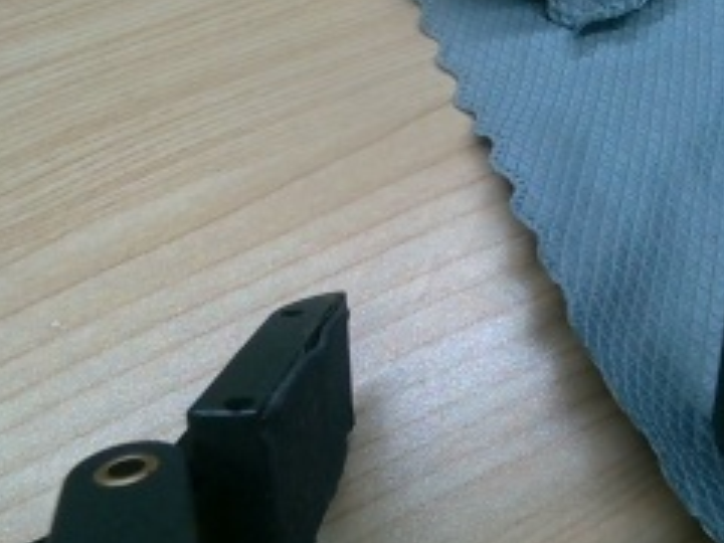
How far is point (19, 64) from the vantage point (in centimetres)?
16.7

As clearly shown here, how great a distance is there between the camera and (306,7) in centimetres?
16.8

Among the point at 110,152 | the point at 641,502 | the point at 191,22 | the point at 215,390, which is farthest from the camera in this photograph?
the point at 191,22

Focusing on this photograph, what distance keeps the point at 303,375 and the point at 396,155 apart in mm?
73

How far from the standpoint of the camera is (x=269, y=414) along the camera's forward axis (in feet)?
0.218

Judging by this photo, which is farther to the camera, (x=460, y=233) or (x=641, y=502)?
(x=460, y=233)

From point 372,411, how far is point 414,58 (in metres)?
0.086

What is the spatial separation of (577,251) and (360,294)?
0.040 m

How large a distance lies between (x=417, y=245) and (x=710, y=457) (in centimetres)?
6.4

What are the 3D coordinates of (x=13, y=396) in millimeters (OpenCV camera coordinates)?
(-57, 21, 118)

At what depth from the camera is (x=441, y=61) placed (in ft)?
0.487

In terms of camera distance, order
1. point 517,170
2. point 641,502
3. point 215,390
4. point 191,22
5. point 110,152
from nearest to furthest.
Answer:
point 215,390 < point 641,502 < point 517,170 < point 110,152 < point 191,22

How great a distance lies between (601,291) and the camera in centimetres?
9.5

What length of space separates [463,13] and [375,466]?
4.24 inches

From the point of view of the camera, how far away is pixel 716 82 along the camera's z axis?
12.5 centimetres

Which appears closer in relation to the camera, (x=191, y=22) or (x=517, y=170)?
(x=517, y=170)

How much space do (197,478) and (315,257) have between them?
0.063 meters

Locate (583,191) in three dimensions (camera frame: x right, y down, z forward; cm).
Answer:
(3.8, -1.4, 10.9)

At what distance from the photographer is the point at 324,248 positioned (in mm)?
127

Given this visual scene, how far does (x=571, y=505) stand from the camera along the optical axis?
3.67 inches

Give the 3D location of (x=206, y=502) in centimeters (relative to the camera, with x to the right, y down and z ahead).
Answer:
(-1.5, 2.3, 6.8)

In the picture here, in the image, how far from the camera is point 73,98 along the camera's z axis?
0.521 feet

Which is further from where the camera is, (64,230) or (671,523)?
(64,230)
